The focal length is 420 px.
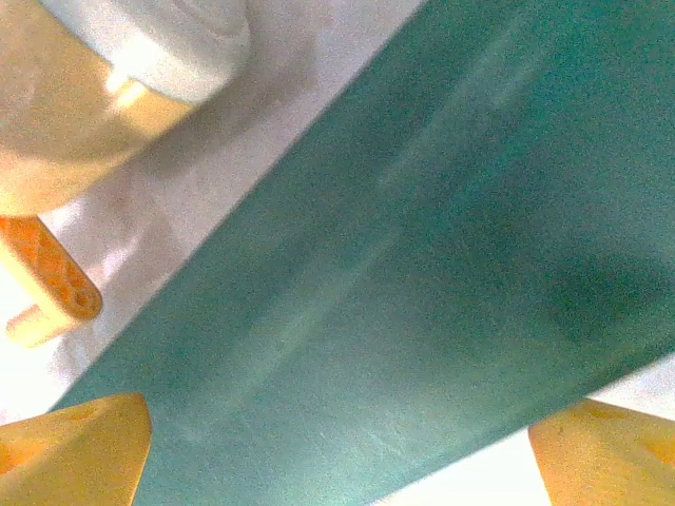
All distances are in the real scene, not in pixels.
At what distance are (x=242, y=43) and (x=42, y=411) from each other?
0.496 feet

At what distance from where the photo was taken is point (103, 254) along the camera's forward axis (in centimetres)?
11.9

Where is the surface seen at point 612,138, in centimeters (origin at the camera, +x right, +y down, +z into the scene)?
(5.3, -2.3, 7.9)

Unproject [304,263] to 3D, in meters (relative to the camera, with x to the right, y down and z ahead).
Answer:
(-0.008, 0.001, 0.103)

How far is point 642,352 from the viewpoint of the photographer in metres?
0.088

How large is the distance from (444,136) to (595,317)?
51 mm

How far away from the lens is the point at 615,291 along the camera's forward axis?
0.086 m

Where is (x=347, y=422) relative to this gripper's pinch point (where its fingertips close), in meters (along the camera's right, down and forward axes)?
(0.002, 0.010, 0.020)

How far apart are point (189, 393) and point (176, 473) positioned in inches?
1.31

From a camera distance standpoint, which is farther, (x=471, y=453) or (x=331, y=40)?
(x=471, y=453)

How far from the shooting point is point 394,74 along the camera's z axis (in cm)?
8.5

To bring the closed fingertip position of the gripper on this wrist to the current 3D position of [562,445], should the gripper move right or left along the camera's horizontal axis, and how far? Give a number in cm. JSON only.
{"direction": "right", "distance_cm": 4.4}

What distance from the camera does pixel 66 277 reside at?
0.105 m

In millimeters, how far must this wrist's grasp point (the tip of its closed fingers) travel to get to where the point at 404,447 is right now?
29

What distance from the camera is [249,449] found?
4.88 inches

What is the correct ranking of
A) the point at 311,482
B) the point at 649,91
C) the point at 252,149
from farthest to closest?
1. the point at 311,482
2. the point at 252,149
3. the point at 649,91

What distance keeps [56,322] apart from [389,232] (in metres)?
0.085

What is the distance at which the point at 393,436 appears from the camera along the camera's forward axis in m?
0.111

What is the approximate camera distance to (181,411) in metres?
0.125

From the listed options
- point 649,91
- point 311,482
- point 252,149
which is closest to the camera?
point 649,91

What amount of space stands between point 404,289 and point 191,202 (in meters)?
0.058

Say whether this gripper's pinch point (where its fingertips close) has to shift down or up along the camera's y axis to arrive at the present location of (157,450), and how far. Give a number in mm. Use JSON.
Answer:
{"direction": "down", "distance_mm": 27}

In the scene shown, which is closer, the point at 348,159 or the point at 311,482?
the point at 348,159

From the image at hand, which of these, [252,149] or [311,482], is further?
[311,482]

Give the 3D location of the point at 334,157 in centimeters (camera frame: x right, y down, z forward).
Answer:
(-0.1, -2.2, 9.3)

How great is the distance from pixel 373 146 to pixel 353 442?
0.079 metres

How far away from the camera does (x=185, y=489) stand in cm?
13.6
